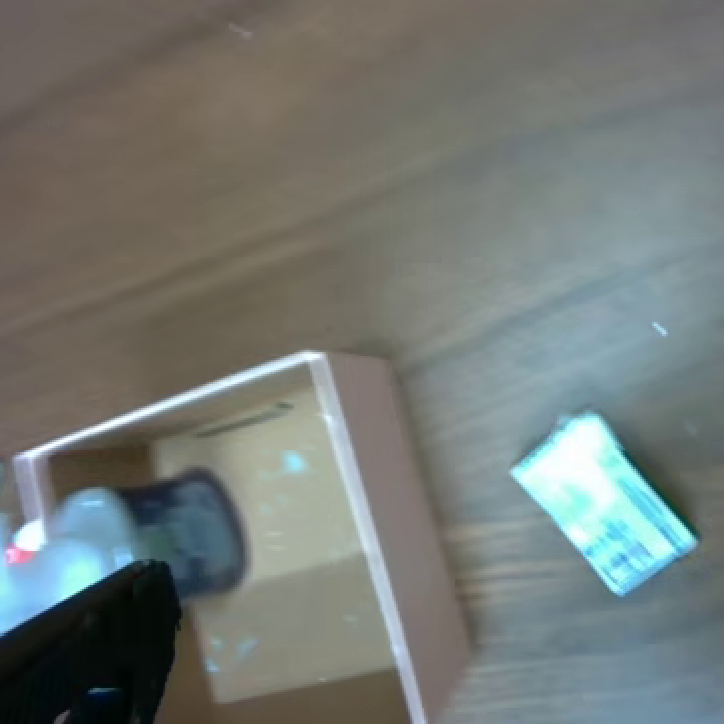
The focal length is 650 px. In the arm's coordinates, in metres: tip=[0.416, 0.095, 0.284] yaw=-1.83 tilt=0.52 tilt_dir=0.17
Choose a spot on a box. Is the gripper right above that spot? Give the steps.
Box: pixel (330, 642)
Where the gripper would land: (566, 446)
Error right in the image ≈ -0.147 m
Error up in the image ≈ -0.129 m
Image right, in the arm's axes = (cos(yaw), sin(yaw)) = (cos(-1.83), sin(-1.83)) = (-0.256, -0.967)
Image up, in the arm's axes = (-sin(yaw), cos(yaw)) = (0.967, -0.256)
Move = error right × image right + error up × image up = -0.147 × (-0.256, -0.967) + (-0.129) × (0.967, -0.256) = (-0.087, 0.175) m
New position = tip + move = (0.416, 0.095) + (-0.087, 0.175) = (0.329, 0.270) m
Distance to move = √((-0.087)² + 0.175²) = 0.195 m
Lined up (within 0.02 m)? 0.195 ≥ 0.02, so no
